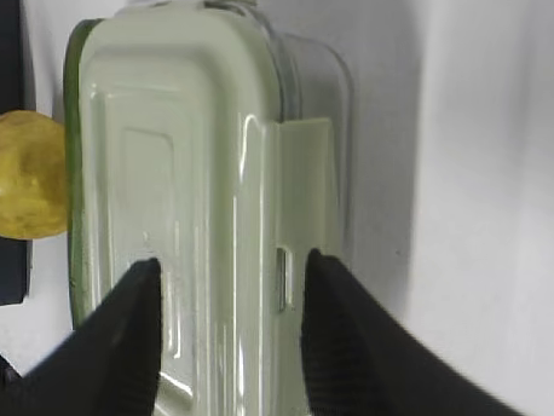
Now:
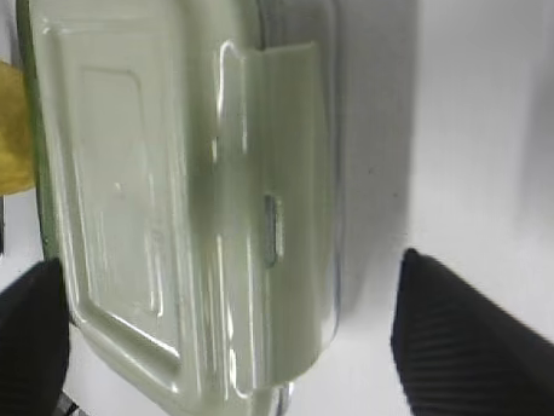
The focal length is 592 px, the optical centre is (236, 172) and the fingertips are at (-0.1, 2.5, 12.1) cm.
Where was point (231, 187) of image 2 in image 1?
[248, 240]
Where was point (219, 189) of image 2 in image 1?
[237, 241]
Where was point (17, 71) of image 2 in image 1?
[59, 125]
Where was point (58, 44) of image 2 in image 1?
[103, 106]
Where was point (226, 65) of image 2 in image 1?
[249, 135]
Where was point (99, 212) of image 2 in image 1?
[127, 257]
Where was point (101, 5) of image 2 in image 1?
[144, 77]
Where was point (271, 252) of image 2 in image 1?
[281, 299]
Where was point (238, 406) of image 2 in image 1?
out of view
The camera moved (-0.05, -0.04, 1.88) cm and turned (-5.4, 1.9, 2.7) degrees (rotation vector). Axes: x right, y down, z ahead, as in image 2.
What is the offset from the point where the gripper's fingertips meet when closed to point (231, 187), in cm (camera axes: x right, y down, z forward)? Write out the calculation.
Same point in image 1: (248, 240)
Lens distortion: small
Corrected for the turn = (248, 240) rotated by (5.4, -1.9, -2.7) degrees = (230, 184)
Parallax in y = 184 - 187 = -3 px, too small to triangulate
Depth by eye ≈ 13.5 cm
Right of the camera = (x - centre x) * depth / focal length = (231 - 236) * 13.5 / 592 = -0.1 cm
Down from the camera = (y - centre y) * depth / focal length = (187 - 172) * 13.5 / 592 = 0.3 cm
Offset = (right, down, depth) - fingertips = (-0.1, 0.3, 13.5) - (-0.1, 2.5, 12.1) = (0.0, -2.2, 1.4) cm
Between the fingers? no
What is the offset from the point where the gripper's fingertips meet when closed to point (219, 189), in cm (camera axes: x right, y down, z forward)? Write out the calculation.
Same point in image 1: (237, 241)
Lens distortion: small
Corrected for the turn = (237, 241) rotated by (5.4, -1.9, -2.7) degrees = (219, 185)
Parallax in y = 185 - 189 = -4 px, too small to triangulate
Depth by eye ≈ 13.7 cm
Right of the camera = (x - centre x) * depth / focal length = (219 - 236) * 13.7 / 592 = -0.4 cm
Down from the camera = (y - centre y) * depth / focal length = (189 - 172) * 13.7 / 592 = 0.4 cm
Offset = (right, down, depth) - fingertips = (-0.4, 0.4, 13.7) - (-0.1, 2.5, 12.1) = (-0.3, -2.1, 1.6) cm
Between the fingers? no
